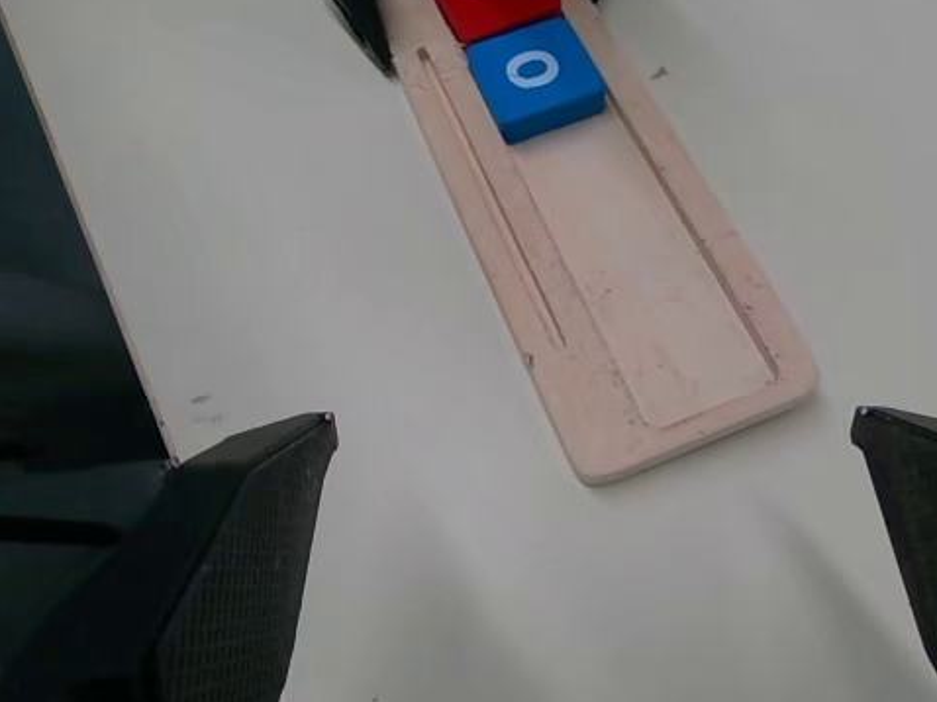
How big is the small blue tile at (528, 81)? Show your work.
Actual size ≈ 3.4 cm
Edge pixels: (484, 97), (591, 59)
Size in the image = sqrt((591 - 484)^2 + (97 - 59)^2) = 114 px
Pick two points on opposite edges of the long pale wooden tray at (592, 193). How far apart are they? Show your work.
Actual size ≈ 6.7 cm
Edge pixels: (474, 248), (684, 151)
Size in the image = sqrt((684 - 474)^2 + (248 - 151)^2) = 231 px
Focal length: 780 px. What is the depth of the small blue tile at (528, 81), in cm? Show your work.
Distance from the camera = focal length * actual size / size in the image = 780 * 3.4 / 114 = 23.3 cm
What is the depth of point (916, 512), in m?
0.091
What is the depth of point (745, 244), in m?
0.214
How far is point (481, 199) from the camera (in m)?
0.218
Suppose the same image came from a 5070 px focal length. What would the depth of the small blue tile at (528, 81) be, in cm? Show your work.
Distance from the camera = focal length * actual size / size in the image = 5070 * 3.4 / 114 = 151.2 cm
